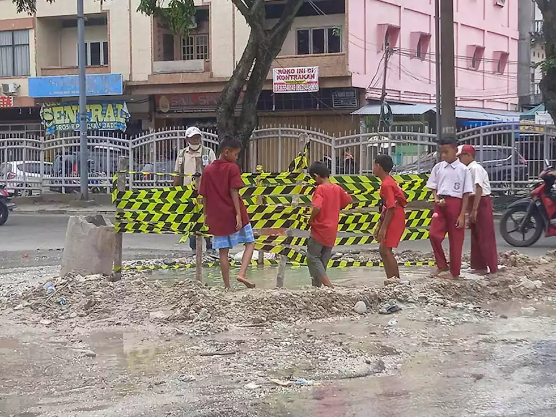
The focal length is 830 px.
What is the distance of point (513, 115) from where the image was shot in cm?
3474

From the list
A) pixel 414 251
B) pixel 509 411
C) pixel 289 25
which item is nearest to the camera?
pixel 509 411

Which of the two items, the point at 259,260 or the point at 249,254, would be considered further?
the point at 259,260

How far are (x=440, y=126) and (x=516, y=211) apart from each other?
6.68m

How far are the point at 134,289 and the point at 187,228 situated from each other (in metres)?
1.10

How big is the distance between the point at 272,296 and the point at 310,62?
71.8 ft

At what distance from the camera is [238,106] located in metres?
29.3

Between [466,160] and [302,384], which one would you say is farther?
[466,160]

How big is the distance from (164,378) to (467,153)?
195 inches

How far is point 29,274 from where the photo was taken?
34.6 feet

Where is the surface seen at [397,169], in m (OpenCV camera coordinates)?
(2.84, -0.94, 19.94)

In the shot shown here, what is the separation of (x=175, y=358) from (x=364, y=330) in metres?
1.74

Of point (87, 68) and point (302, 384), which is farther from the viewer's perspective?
point (87, 68)

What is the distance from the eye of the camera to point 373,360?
6236 mm

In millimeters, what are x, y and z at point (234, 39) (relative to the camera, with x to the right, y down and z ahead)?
(-1577, -6090, 30061)

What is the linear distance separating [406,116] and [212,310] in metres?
22.9

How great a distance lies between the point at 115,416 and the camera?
4965 mm

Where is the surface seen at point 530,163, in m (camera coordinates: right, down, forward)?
(5.90, -1.05, 19.56)

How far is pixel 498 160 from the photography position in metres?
19.7

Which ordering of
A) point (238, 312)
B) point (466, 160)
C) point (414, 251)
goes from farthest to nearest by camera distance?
point (414, 251) > point (466, 160) > point (238, 312)

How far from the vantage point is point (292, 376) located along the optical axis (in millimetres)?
5806

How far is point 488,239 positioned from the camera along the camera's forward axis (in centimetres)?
933

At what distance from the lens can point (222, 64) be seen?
30.1 metres
